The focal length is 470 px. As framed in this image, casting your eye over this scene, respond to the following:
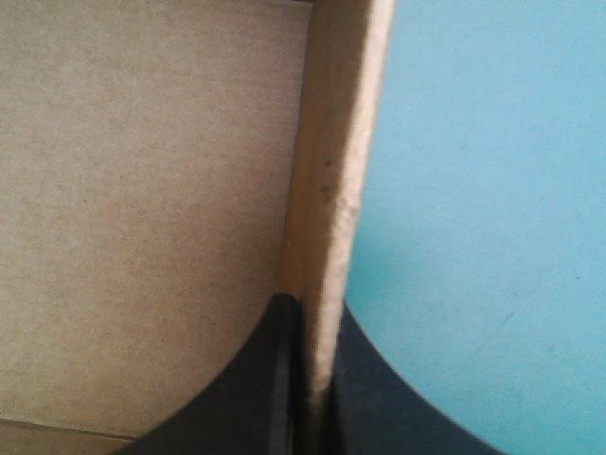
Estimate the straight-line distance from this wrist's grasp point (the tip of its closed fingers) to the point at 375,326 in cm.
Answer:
7.7

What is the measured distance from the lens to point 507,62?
0.606ft

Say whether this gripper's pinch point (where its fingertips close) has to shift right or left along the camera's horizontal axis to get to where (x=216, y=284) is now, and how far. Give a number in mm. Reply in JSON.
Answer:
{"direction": "left", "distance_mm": 36}

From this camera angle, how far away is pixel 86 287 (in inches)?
7.40

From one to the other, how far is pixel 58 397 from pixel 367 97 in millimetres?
184

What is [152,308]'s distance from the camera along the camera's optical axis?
188 millimetres

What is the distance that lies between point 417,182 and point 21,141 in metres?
0.157

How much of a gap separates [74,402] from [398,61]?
0.619 feet

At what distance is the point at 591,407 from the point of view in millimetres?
193

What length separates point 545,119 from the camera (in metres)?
0.186

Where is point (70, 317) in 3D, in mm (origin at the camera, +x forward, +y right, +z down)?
(189, -93, 45)

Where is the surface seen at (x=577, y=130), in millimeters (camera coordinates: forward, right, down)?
(186, 108, -30)

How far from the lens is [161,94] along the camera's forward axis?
18.3cm

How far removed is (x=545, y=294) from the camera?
191mm

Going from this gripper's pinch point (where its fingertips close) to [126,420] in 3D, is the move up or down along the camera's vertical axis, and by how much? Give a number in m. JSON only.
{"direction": "down", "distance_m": 0.055}

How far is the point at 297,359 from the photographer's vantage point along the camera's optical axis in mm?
101

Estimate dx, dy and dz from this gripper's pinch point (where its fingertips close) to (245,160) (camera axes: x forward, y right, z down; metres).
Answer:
(0.062, -0.024, -0.050)

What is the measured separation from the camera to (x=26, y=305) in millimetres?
189

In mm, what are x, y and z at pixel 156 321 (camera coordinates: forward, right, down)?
(189, -58, 47)

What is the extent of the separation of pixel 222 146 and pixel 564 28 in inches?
5.54

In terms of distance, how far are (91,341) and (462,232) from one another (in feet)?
0.510

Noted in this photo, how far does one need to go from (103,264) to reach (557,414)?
19.4cm
